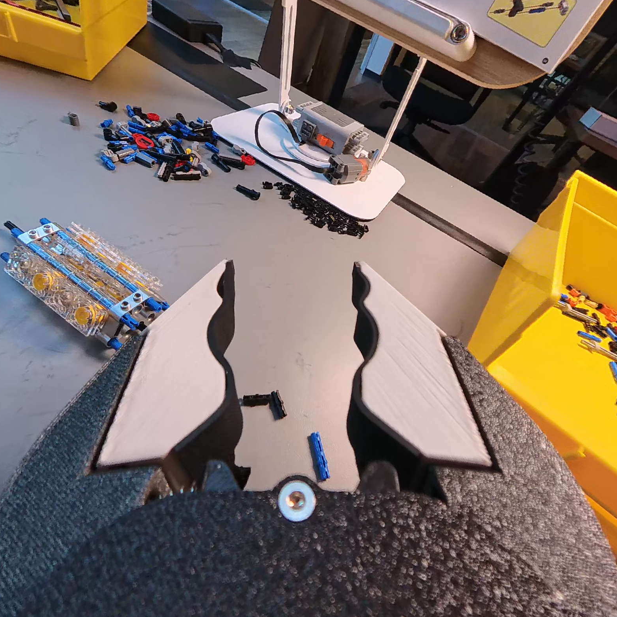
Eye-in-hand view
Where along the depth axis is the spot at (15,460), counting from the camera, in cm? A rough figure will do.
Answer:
approximately 14 cm
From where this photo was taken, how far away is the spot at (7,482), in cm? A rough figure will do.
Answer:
approximately 13 cm
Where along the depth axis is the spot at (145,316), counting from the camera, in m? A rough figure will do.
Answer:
approximately 0.18 m
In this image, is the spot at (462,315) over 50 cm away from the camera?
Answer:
no
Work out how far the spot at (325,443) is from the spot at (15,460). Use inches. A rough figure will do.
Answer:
approximately 6 in
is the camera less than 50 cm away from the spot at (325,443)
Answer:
yes
